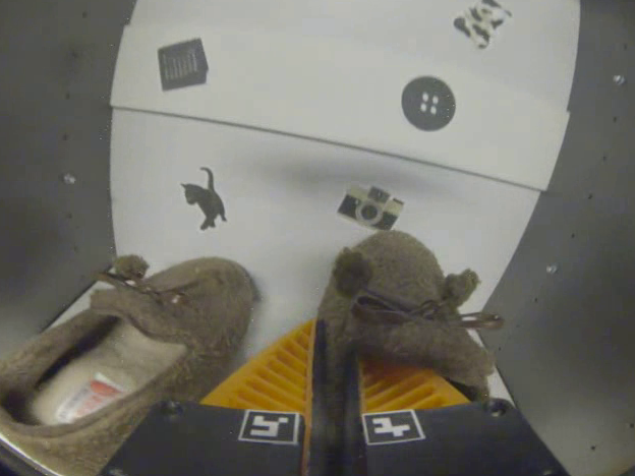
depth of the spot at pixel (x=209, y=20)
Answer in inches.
6.2 inches
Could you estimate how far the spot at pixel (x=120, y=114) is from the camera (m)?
0.191 metres
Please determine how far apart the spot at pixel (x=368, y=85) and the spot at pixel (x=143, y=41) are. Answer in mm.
163 millimetres
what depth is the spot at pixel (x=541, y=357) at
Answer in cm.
17.5 centimetres
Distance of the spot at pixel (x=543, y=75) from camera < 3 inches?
Nope
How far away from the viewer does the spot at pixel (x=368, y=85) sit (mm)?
177 millimetres
